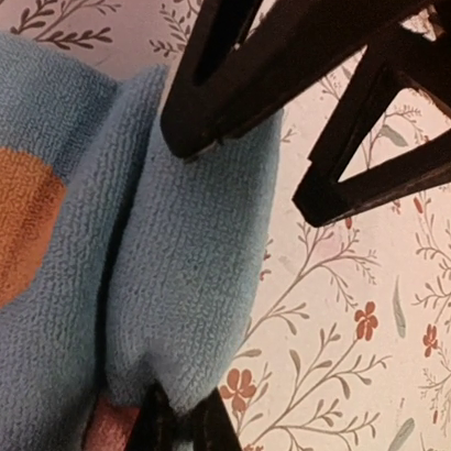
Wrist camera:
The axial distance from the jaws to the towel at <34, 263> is 0.9 cm.
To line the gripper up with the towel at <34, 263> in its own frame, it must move 3.9 cm up.
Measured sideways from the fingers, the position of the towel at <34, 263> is 3.6 cm left.
